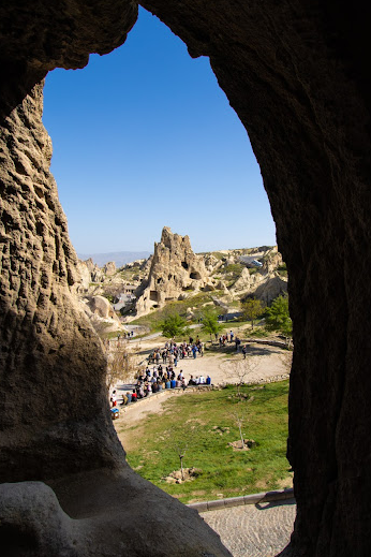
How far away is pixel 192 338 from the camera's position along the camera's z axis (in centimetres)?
3643

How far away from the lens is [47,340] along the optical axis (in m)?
4.90

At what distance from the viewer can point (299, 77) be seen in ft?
6.99

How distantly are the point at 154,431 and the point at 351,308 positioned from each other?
636 inches

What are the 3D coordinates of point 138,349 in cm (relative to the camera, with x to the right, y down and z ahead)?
(-390, 593, 3272)

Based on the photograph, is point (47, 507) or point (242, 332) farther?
point (242, 332)

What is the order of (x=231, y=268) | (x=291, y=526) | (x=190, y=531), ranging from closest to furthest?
(x=190, y=531)
(x=291, y=526)
(x=231, y=268)

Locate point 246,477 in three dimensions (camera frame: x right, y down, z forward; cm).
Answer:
(187, 613, 1206)

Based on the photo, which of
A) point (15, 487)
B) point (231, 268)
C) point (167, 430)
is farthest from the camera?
point (231, 268)

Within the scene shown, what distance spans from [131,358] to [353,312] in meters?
27.4

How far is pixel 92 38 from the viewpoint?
3.52 m

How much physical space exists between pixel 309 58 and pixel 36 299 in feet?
13.2

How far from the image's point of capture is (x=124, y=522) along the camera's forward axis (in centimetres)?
398

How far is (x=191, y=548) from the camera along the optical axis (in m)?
4.06

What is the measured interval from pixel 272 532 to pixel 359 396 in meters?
8.51

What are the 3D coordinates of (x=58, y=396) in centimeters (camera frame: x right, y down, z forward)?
(-163, 151, 501)

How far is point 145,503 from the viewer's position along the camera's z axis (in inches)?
173

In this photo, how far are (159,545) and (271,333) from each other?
107 feet

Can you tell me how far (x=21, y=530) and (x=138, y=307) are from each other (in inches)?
1781

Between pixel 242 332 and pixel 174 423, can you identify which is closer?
pixel 174 423

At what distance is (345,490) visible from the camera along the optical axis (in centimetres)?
239

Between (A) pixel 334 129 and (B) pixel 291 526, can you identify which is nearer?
(A) pixel 334 129

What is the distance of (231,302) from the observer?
49.2m
